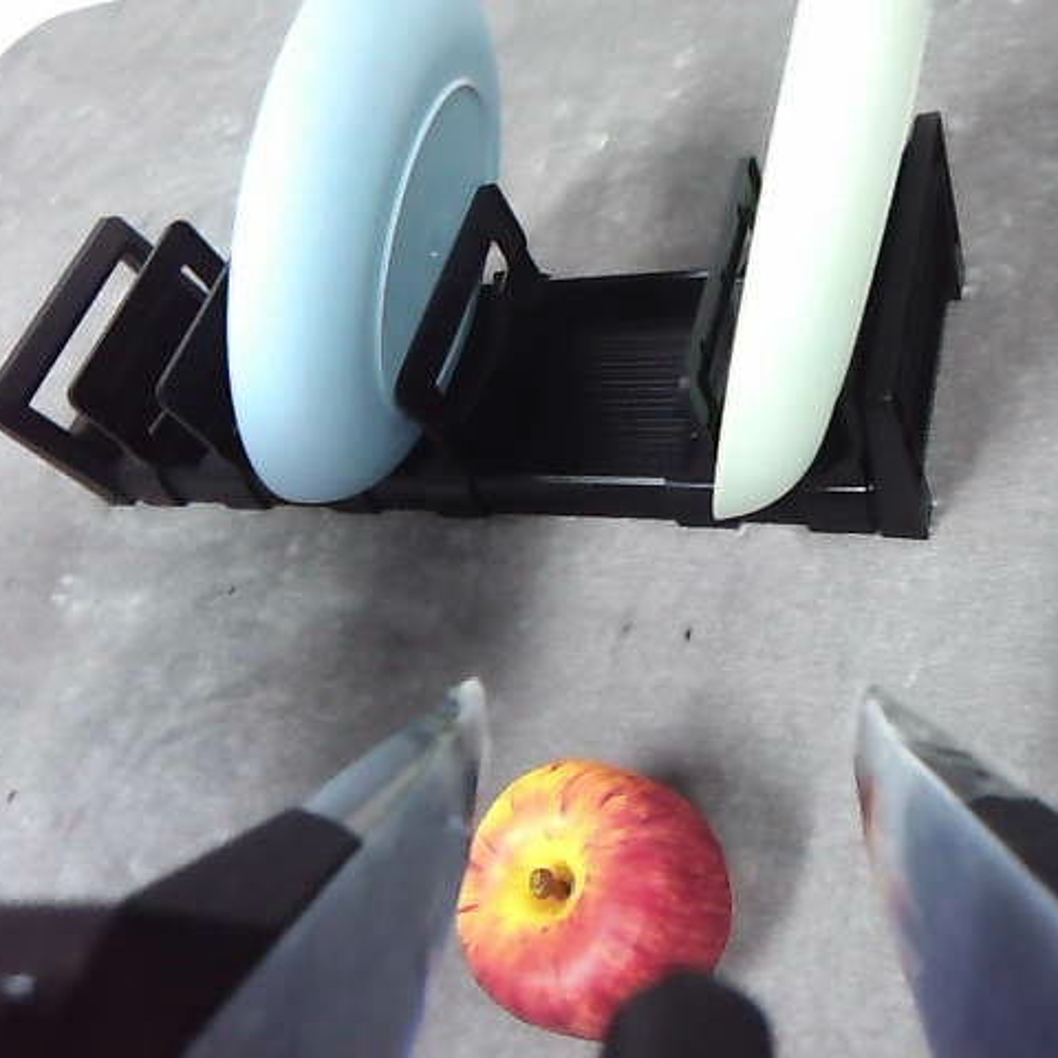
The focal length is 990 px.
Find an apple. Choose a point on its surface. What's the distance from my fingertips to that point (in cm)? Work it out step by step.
Where the fingertips would meet: at (671, 717), depth ≈ 13.4 cm
Apple: at (594, 895), depth ≈ 24.8 cm
Forward = object depth − fingertip depth = 24.8 − 13.4 = 11.4 cm
Right of the fingertips ≈ -1.9 cm
Down from the fingertips ≈ 6.6 cm
Total distance = √(forward² + right² + down²) = √(11.4² + (-1.9)² + 6.6²) = 13.3 cm
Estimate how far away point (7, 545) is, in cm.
50.7
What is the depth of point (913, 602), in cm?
32.9
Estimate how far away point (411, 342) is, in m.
0.357
